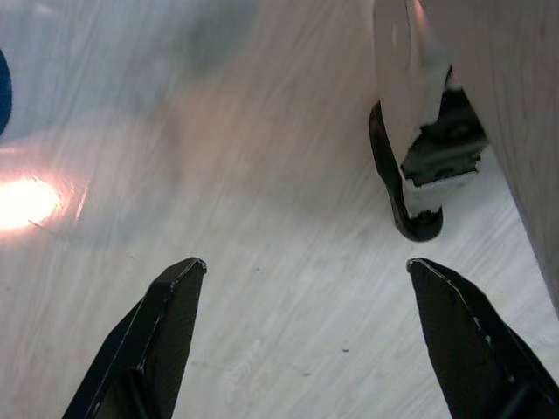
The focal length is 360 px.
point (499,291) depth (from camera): 499mm
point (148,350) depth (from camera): 71mm
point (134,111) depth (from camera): 493mm
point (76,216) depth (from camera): 565mm
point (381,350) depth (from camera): 558mm
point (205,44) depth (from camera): 451mm
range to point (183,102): 479mm
